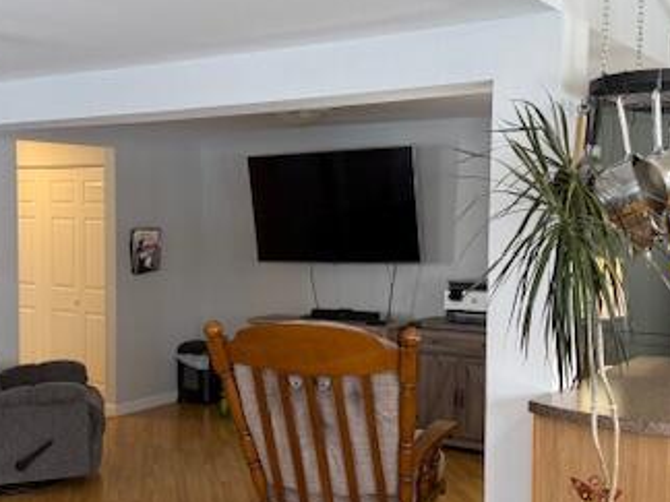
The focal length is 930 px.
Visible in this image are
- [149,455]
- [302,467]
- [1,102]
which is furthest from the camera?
[149,455]

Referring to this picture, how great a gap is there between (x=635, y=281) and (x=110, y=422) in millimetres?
3787

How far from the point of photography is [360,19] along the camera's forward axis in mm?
3089

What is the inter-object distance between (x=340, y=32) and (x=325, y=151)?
11.6ft

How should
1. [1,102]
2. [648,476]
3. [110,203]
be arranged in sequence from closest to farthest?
[648,476]
[1,102]
[110,203]

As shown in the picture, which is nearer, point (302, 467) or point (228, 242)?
point (302, 467)

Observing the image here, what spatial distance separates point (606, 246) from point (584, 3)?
1014 mm

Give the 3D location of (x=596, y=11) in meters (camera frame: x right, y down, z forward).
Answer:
(0.90, -0.83, 3.23)

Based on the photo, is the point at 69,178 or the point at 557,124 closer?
the point at 557,124

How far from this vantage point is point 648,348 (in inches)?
204

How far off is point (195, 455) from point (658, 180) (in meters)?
3.87

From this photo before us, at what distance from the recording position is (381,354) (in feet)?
10.4

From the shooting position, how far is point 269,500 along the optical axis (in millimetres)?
3639

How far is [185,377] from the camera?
724 cm

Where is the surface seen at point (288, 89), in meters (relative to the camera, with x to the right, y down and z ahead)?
(-0.18, -0.62, 3.61)

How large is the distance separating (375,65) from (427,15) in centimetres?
40

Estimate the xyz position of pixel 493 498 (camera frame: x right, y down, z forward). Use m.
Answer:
(0.55, 0.87, 3.20)

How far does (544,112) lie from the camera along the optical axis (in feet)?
9.81

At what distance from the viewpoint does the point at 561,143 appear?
2.85 m

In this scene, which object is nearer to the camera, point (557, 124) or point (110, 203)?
point (557, 124)

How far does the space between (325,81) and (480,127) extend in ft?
10.3

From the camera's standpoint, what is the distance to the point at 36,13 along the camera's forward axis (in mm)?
3109

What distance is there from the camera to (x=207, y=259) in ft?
25.2
